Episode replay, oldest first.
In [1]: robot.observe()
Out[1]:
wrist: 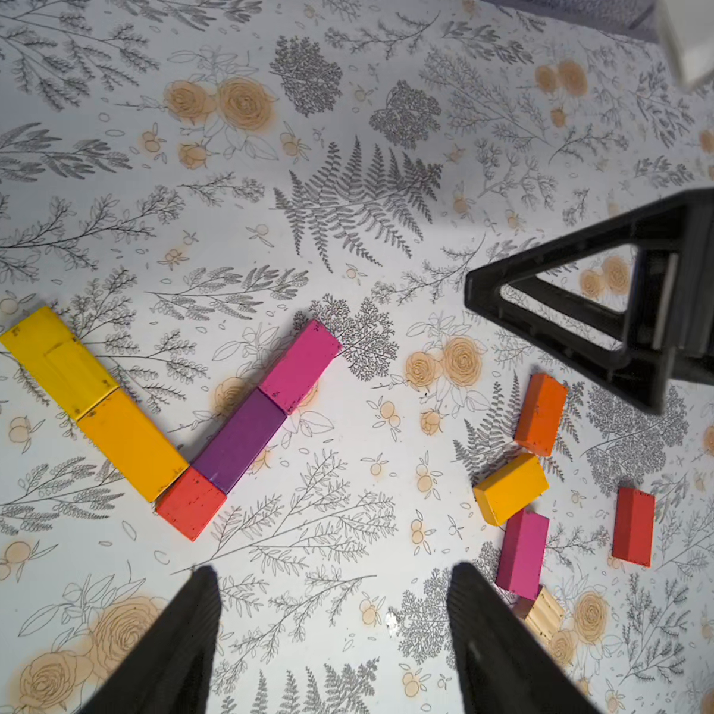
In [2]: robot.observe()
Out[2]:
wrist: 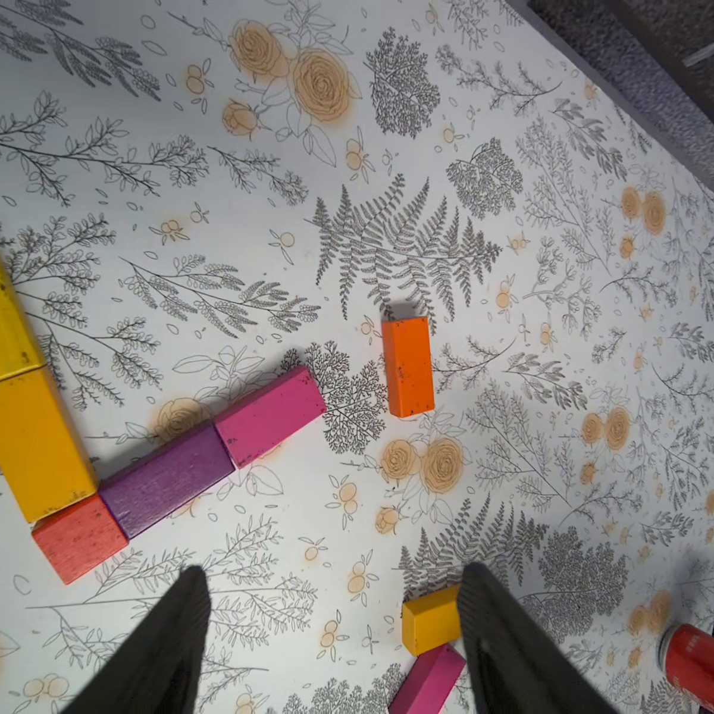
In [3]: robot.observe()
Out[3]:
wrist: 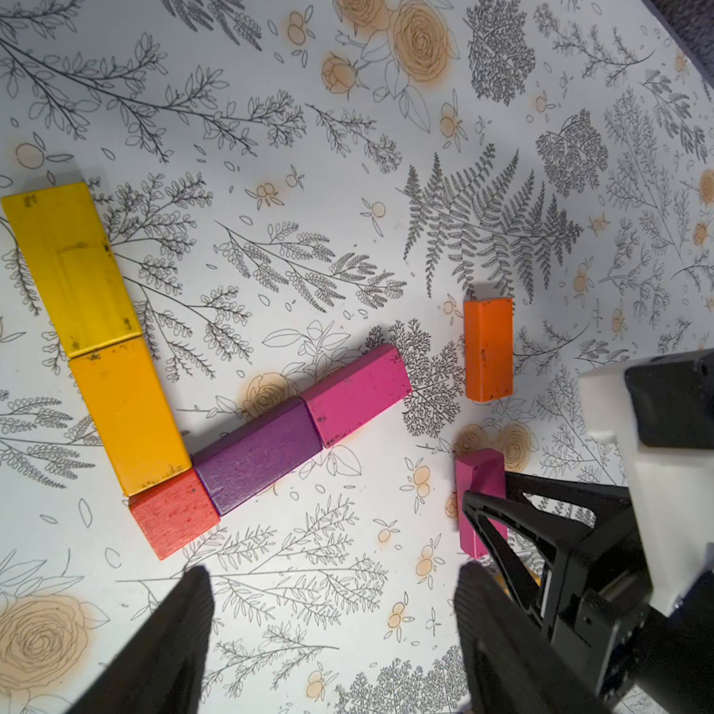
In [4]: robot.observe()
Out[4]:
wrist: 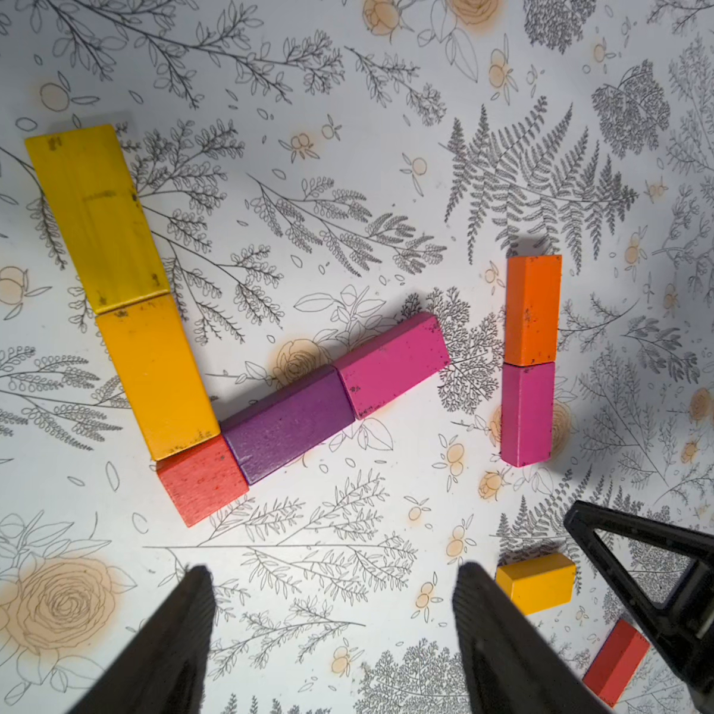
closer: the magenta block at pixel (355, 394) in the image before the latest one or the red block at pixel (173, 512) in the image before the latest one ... the red block
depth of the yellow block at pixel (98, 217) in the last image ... 147 mm
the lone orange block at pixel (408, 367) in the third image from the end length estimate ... 59 mm
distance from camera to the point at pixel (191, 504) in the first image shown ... 240 mm
